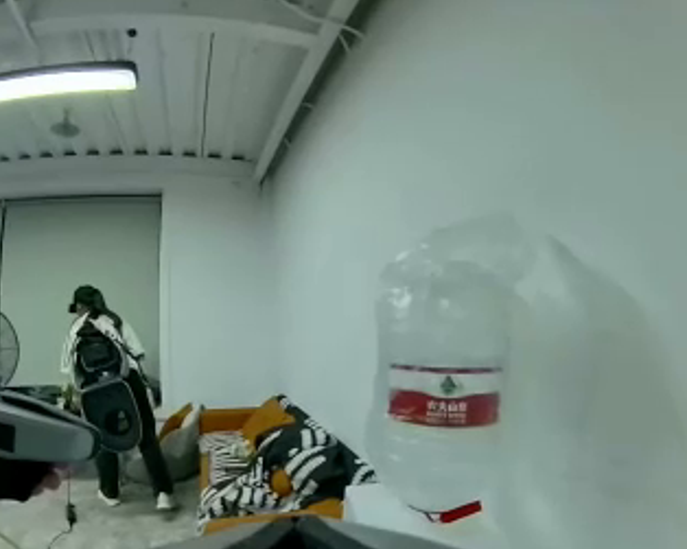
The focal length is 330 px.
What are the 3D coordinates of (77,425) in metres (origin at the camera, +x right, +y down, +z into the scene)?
(-0.188, 0.099, 0.171)

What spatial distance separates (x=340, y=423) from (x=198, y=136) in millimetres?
2940

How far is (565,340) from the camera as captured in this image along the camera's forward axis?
657 millimetres

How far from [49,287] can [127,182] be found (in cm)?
143.1

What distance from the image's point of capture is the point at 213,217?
3.422 m

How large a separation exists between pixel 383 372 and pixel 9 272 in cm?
416.1

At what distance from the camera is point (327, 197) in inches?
79.94

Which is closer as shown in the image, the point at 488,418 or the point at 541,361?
the point at 488,418

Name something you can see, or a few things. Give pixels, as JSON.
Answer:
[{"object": "person", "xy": [110, 396]}]

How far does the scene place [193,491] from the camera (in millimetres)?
1948

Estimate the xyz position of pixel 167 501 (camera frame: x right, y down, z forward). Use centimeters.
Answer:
(-116.5, 149.1, 166.0)

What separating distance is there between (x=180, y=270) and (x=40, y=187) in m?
1.888

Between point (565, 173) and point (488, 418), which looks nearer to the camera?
point (488, 418)

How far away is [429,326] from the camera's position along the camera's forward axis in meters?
0.588

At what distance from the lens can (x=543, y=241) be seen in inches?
29.33

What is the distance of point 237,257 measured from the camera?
341.3 centimetres

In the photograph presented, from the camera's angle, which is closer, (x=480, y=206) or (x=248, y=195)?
(x=480, y=206)

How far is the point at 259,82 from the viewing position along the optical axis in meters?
2.368
